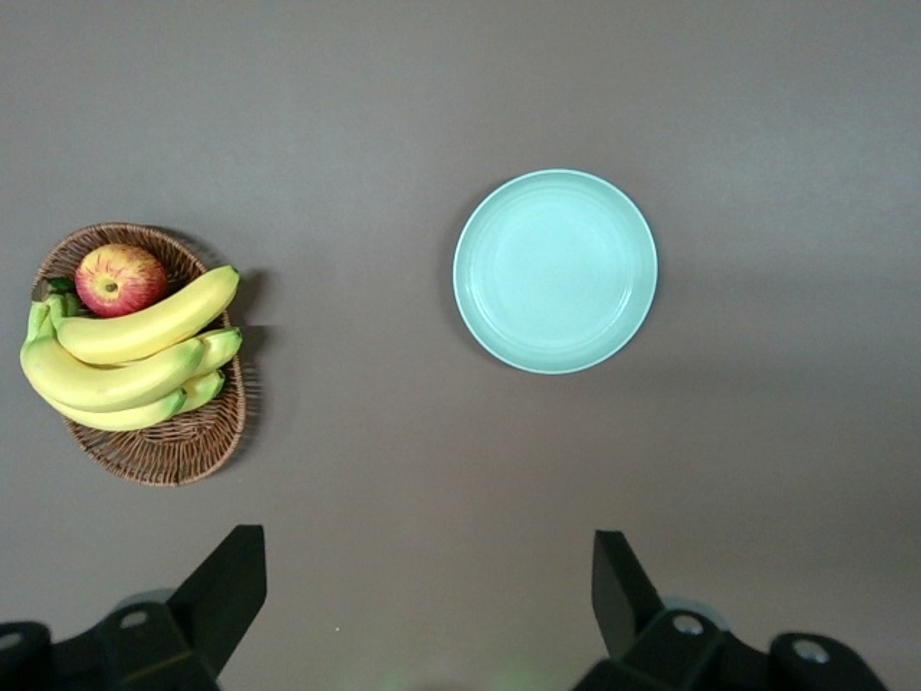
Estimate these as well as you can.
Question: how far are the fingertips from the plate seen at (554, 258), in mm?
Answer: 438 mm

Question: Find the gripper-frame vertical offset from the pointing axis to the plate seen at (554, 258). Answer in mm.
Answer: up: 121 mm

